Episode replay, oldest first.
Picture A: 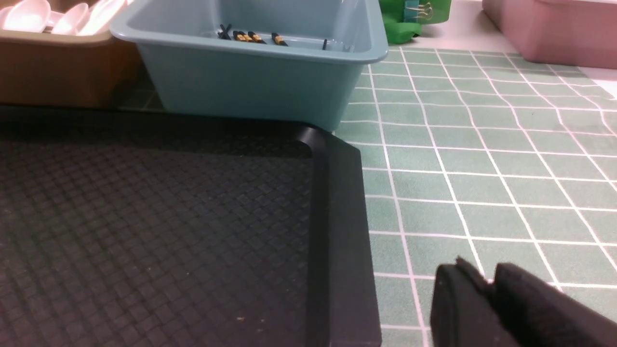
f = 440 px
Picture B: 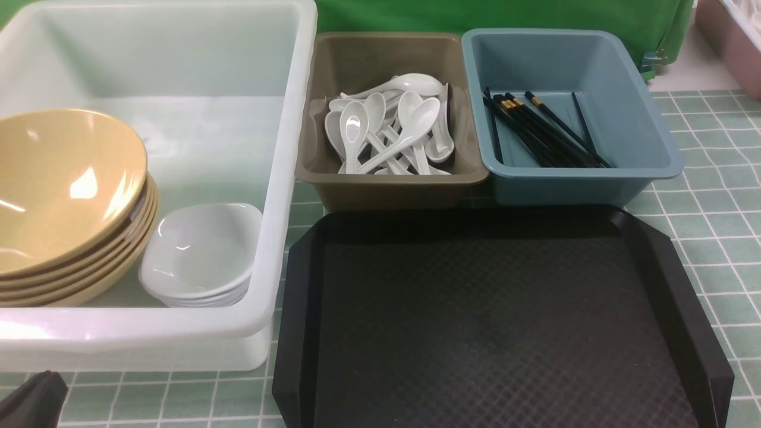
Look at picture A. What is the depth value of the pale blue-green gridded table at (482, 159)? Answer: 406 mm
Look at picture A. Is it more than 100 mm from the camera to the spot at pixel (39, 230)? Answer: Yes
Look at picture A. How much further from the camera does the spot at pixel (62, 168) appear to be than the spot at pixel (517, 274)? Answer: 260 mm
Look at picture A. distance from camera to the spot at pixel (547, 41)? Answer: 563 mm
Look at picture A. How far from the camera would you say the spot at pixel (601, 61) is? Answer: 575 mm
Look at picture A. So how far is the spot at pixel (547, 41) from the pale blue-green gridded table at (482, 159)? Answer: 265 mm
